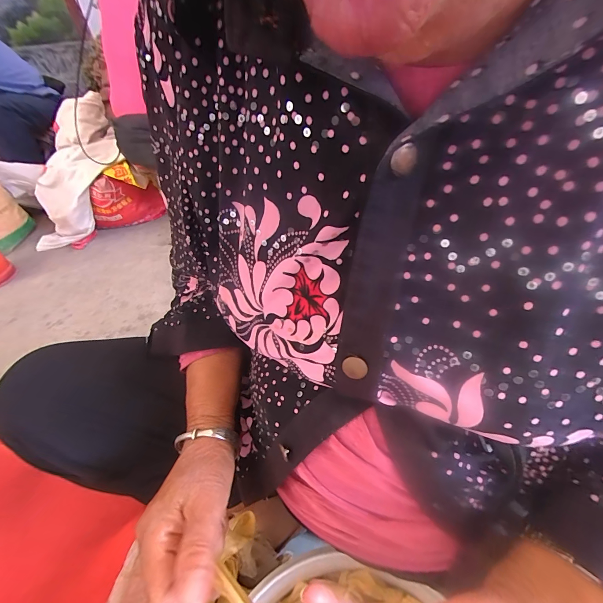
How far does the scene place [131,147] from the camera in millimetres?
960

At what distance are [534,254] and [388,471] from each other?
0.469 ft

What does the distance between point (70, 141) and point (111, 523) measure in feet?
4.333

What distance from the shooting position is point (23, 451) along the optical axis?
0.931 ft

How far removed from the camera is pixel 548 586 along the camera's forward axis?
154mm

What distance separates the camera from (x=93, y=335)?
89.0cm

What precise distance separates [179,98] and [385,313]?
0.555 feet

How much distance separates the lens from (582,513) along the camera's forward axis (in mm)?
163

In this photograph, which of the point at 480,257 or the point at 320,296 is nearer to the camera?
the point at 480,257

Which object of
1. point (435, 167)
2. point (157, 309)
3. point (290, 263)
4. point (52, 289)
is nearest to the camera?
point (435, 167)

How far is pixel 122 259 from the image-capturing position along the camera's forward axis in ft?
3.948

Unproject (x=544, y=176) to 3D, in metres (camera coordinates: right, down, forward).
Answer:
(0.089, -0.046, 0.112)

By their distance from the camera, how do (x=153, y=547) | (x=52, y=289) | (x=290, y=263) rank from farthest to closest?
1. (x=52, y=289)
2. (x=153, y=547)
3. (x=290, y=263)

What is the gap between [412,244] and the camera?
5.41 inches

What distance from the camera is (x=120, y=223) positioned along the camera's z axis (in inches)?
52.11

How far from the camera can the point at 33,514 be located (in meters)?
0.462

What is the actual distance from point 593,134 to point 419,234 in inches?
2.44

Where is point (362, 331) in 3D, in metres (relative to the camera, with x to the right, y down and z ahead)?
(0.030, 0.014, 0.150)

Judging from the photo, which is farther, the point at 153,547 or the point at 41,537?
the point at 41,537

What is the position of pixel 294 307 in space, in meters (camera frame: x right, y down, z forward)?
(-0.004, 0.003, 0.178)

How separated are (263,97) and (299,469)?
231 mm

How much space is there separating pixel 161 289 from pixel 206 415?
0.877 m

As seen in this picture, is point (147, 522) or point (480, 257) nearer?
point (480, 257)
